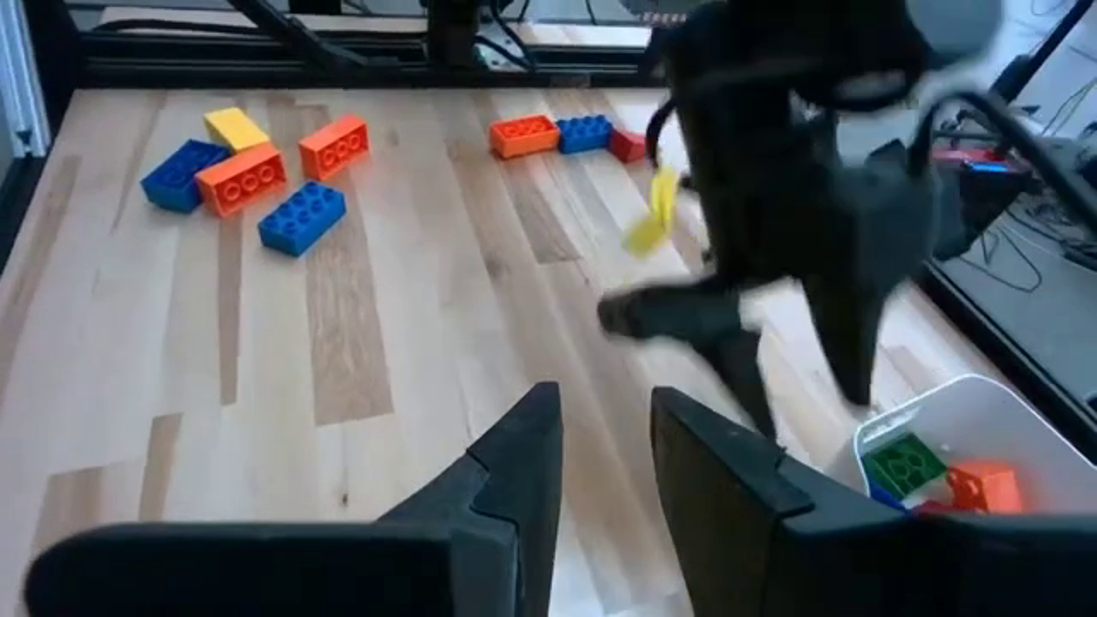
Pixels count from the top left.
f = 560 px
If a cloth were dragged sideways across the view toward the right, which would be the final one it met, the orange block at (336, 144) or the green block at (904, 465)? the green block
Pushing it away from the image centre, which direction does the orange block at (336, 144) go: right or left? left
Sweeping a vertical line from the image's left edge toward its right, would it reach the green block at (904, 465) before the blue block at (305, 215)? no
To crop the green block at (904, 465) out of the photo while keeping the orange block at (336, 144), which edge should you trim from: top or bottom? bottom
